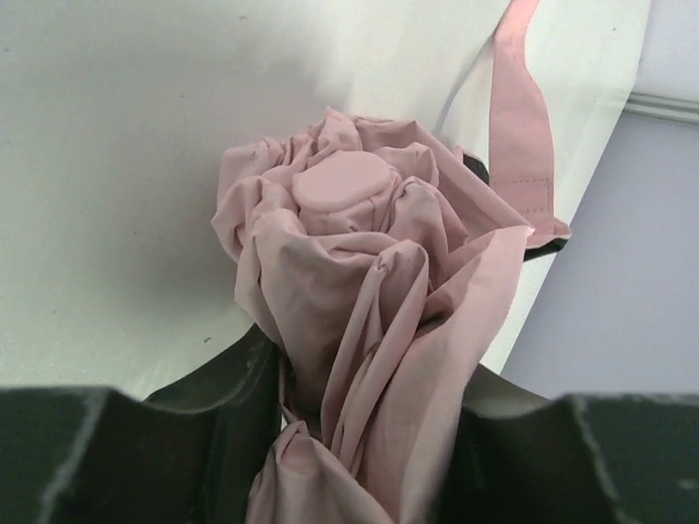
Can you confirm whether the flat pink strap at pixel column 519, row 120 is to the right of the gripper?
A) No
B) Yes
B) Yes
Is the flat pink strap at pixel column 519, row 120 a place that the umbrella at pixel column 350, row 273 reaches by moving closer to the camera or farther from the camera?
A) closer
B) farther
B) farther
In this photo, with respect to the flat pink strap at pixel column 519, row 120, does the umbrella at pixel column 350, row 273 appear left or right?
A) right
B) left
B) left
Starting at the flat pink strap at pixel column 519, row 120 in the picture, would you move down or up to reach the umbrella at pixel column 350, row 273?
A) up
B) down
B) down
